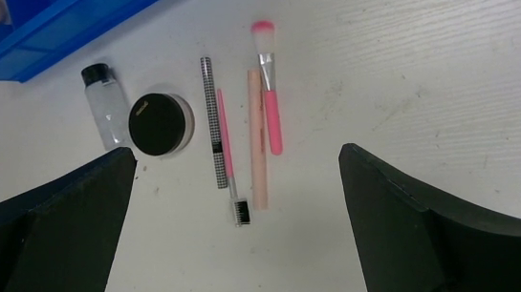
Input: Test item: indicate whether the pink brush at pixel 263,30 is located left or right of the gripper. Reply in plain English.
Output: Relative to the gripper, the pink brush at pixel 263,30 is on the right.
Input: By how much should the gripper move forward to bring its tips level with the pink brush at pixel 263,30? Reply in plain English.
Output: In the pointing direction, the distance still to close between the jaws and the pink brush at pixel 263,30 is 7.7 inches.
